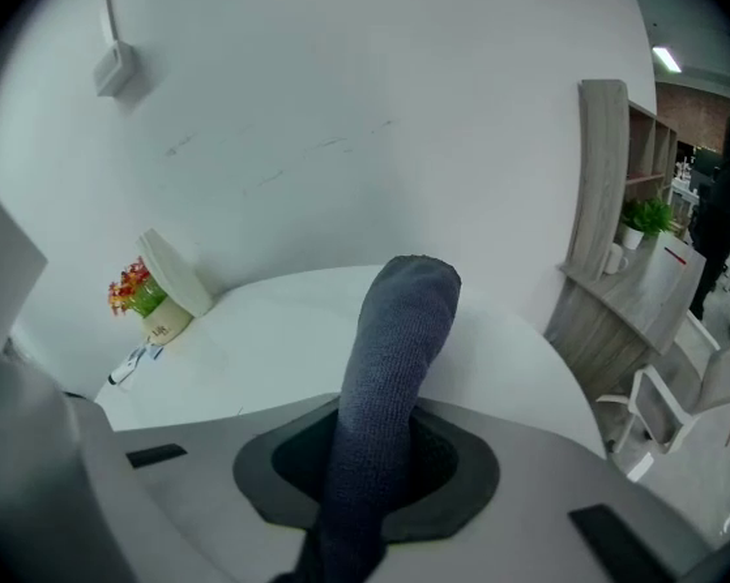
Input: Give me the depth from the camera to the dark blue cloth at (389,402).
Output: Approx. 72 millimeters.
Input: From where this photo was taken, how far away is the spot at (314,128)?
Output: Approx. 278 millimeters.
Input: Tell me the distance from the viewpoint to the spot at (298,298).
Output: Approx. 287 millimeters.
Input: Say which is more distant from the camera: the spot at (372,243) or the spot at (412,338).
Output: The spot at (372,243).
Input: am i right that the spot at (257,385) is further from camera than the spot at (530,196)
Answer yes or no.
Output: No.
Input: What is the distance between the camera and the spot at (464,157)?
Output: Approx. 329 millimeters.
